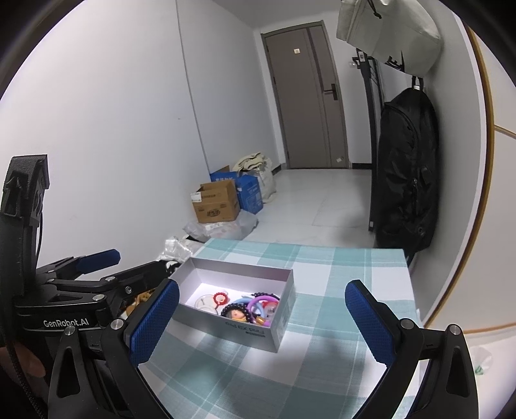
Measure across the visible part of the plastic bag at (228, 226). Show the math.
Actual size ~ 45.2 cm
Edges: (191, 235), (257, 221)
Size in the image = sqrt((257 - 191)**2 + (235 - 221)**2) = 67 px
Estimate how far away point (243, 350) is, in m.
0.218
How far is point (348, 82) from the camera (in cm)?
172.2
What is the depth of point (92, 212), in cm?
69.6
